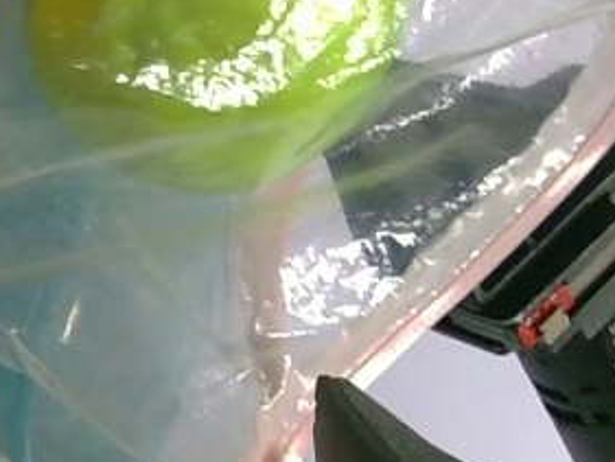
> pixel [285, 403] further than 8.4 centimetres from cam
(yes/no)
yes
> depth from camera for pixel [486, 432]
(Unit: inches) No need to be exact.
31 inches
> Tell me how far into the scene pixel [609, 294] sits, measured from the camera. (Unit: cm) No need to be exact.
25 centimetres
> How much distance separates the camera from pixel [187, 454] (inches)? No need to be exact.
6 inches
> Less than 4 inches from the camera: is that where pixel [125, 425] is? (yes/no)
no
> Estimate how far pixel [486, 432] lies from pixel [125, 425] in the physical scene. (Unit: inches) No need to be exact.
26 inches
